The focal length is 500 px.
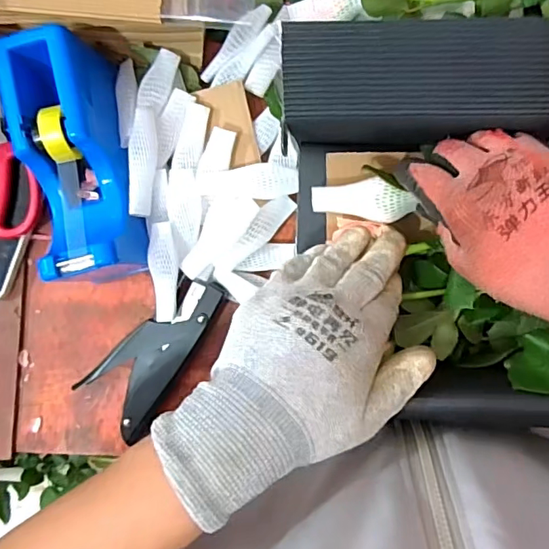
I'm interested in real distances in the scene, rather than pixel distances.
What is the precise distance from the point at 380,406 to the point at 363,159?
180mm

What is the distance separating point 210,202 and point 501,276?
26.5 cm

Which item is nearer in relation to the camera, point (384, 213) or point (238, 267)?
point (384, 213)

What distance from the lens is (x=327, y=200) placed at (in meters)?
0.345

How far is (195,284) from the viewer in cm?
45.9

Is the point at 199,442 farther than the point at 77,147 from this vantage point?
No

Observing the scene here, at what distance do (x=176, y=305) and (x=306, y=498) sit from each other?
0.680 feet

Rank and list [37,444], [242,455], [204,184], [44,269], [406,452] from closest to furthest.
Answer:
[242,455], [406,452], [44,269], [204,184], [37,444]

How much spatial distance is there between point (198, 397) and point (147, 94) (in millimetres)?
291

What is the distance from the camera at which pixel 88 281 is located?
0.489m

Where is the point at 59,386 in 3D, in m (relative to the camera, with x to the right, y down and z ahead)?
(-0.196, 0.101, 0.499)

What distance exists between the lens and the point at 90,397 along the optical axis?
0.495 meters

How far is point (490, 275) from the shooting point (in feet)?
0.891

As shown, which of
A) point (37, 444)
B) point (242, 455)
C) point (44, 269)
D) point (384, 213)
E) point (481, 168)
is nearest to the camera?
point (242, 455)

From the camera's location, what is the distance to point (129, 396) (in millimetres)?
469

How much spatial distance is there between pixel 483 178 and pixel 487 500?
0.527ft

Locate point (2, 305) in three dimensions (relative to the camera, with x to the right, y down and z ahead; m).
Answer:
(-0.249, 0.025, 0.498)

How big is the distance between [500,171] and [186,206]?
273mm

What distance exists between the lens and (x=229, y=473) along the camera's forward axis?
0.239 meters

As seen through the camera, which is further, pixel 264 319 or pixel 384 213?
pixel 384 213

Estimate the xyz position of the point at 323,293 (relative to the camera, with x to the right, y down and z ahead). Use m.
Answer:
(0.028, 0.009, 0.278)

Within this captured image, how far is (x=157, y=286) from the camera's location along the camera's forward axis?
448 mm

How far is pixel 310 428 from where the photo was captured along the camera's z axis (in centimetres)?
25.0
